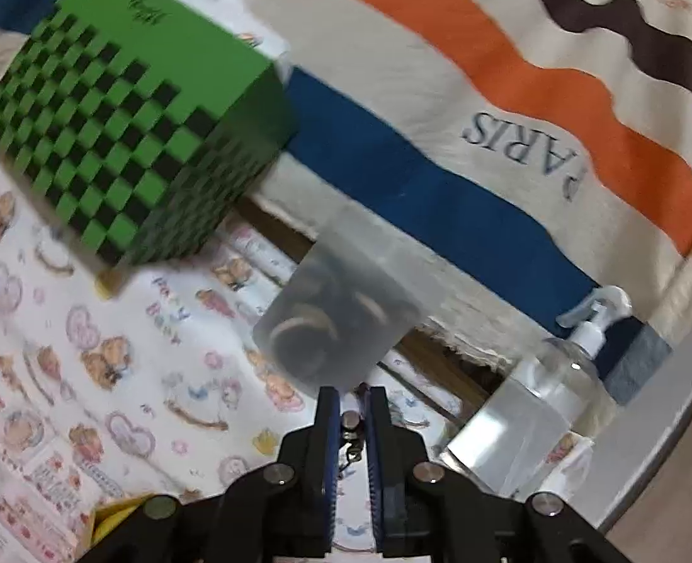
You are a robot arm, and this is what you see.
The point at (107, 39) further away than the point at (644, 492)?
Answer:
No
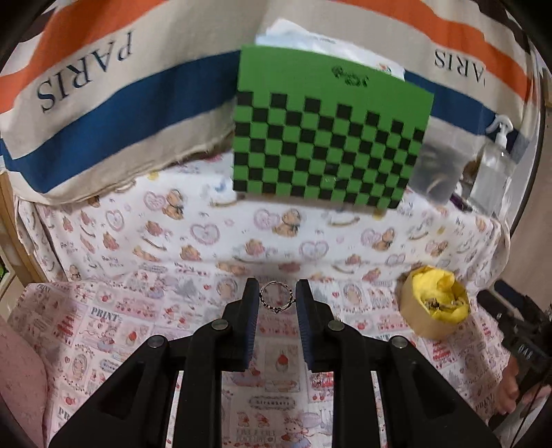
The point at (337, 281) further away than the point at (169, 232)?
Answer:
Yes
